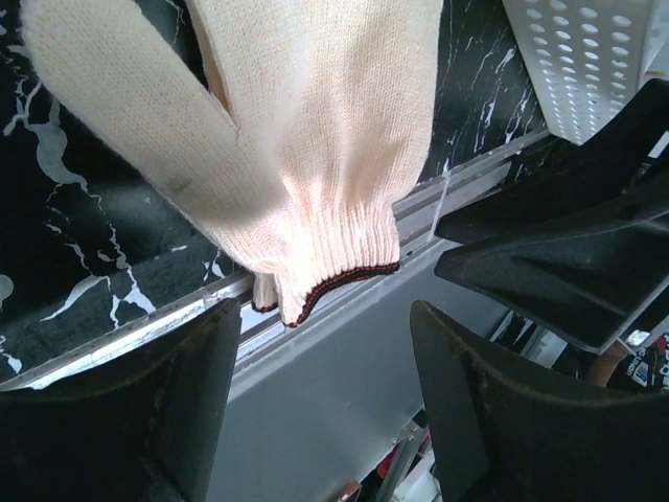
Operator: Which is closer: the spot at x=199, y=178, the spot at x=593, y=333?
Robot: The spot at x=199, y=178.
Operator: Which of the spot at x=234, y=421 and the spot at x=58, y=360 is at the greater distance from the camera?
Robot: The spot at x=234, y=421.
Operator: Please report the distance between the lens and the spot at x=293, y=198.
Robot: 16.6 centimetres.
